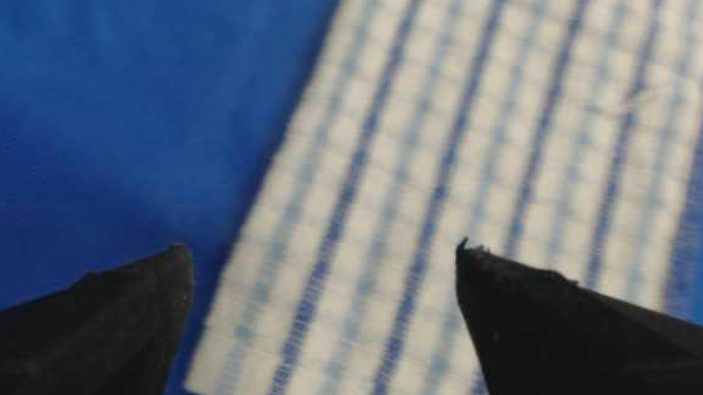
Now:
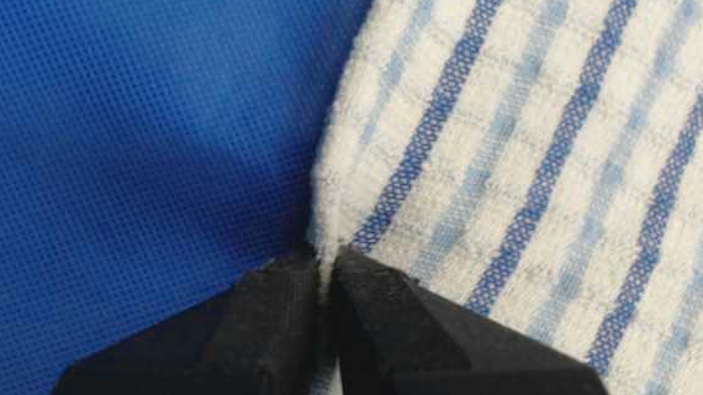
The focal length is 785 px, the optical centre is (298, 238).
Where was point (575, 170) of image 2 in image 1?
[440, 242]
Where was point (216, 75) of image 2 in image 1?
[192, 193]
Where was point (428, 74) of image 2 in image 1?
[333, 183]
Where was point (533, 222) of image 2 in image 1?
[416, 277]
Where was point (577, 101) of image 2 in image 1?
[436, 198]
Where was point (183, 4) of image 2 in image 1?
[168, 149]
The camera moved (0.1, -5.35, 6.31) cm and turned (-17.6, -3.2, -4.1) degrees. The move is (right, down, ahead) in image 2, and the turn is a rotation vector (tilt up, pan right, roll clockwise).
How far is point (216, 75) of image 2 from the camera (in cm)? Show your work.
Same point in image 1: (192, 193)
Lens distortion: small
Corrected for the turn = (192, 193) rotated by (17.6, 3.2, 4.1) degrees = (244, -67)
Shift in y = -67 − 75 = -142 px
Pixels from centre = -67 − 238 = -305 px
Depth = (focal length × move down − pixels from centre × move ahead) ÷ shift = (785 × (-5.35) − (-305) × 6.31) ÷ (-142) = (-4199.75 − (-1924.55)) ÷ (-142) = -2275.2 ÷ (-142) = 16.0 cm
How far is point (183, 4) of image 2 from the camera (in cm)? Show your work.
Same point in image 1: (168, 149)
Lens distortion: small
Corrected for the turn = (168, 149) rotated by (17.6, 3.2, 4.1) degrees = (220, -119)
Shift in y = -119 − 4 = -123 px
Pixels from centre = -119 − 238 = -357 px
Depth = (focal length × move down − pixels from centre × move ahead) ÷ shift = (785 × (-5.35) − (-357) × 6.31) ÷ (-123) = (-4199.75 − (-2252.67)) ÷ (-123) = -1947.08 ÷ (-123) = 15.8 cm
